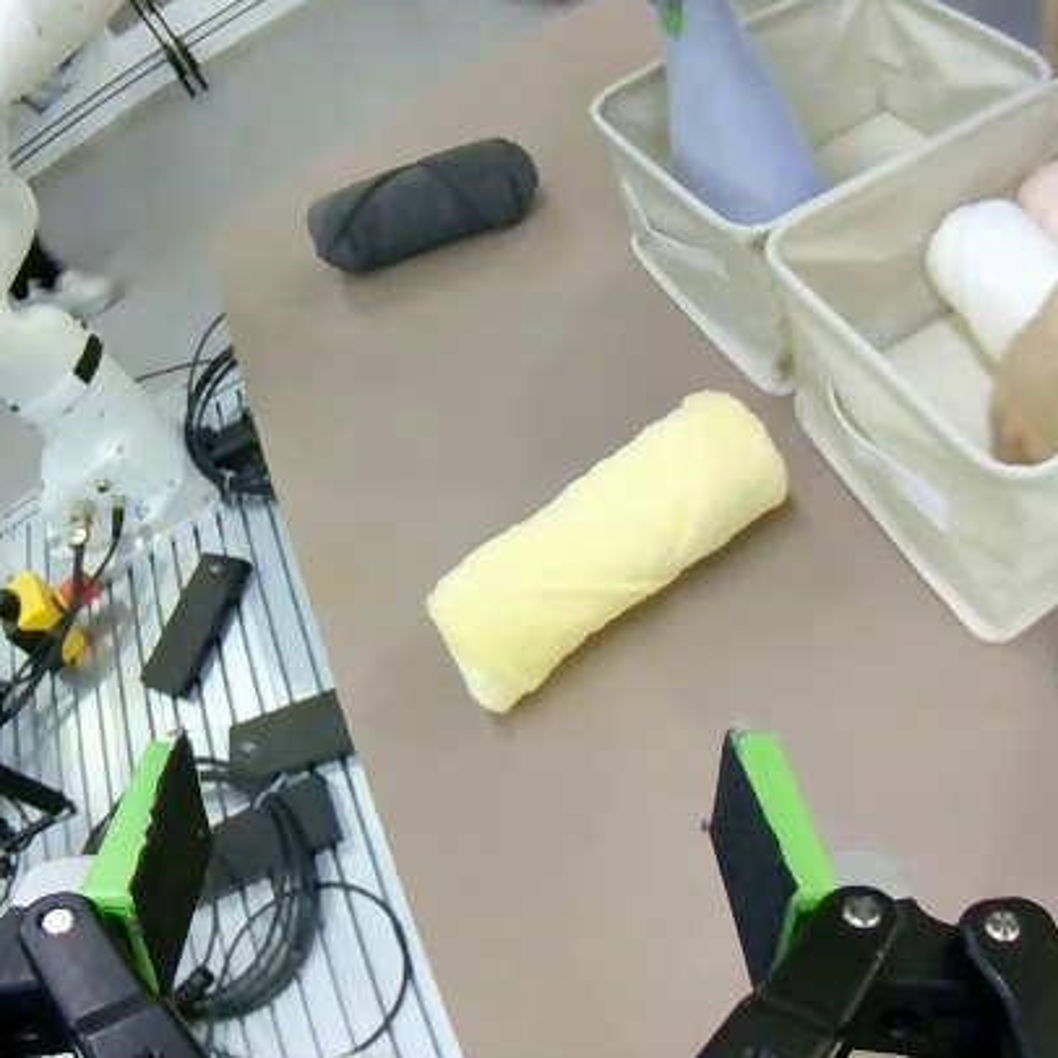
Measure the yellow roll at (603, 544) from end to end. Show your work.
Actual size ≈ 21.8 cm
Opposite edges: (455, 658), (762, 424)
Apparent size = sqrt((762 - 455)^2 + (658 - 424)^2) = 386 px
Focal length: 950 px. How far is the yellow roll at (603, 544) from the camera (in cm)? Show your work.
Depth = focal length * actual size / apparent size = 950 * 21.8 / 386 = 53.7 cm
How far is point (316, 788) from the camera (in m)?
0.740
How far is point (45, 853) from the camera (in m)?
0.829
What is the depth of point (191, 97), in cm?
382.0
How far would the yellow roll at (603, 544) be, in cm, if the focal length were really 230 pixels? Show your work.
Depth = focal length * actual size / apparent size = 230 * 21.8 / 386 = 13.0 cm
